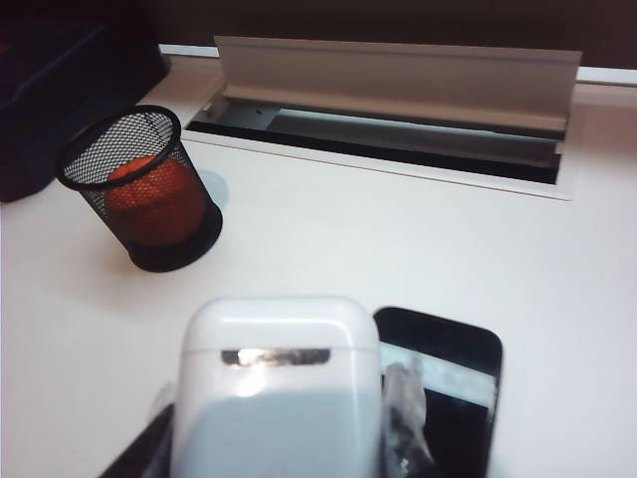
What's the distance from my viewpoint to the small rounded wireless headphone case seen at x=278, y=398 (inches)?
roughly 3.5 in
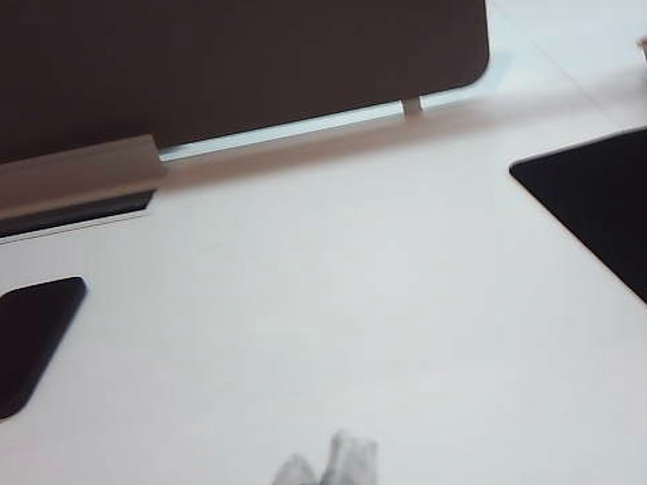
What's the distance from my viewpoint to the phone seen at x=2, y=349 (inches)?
roughly 20.1 in
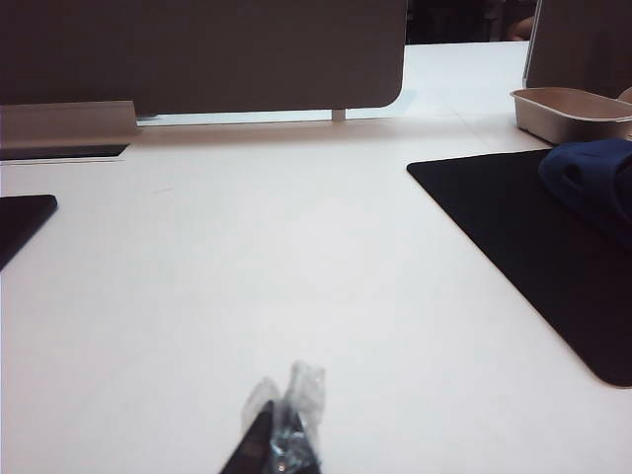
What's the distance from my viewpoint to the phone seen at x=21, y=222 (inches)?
roughly 17.9 in
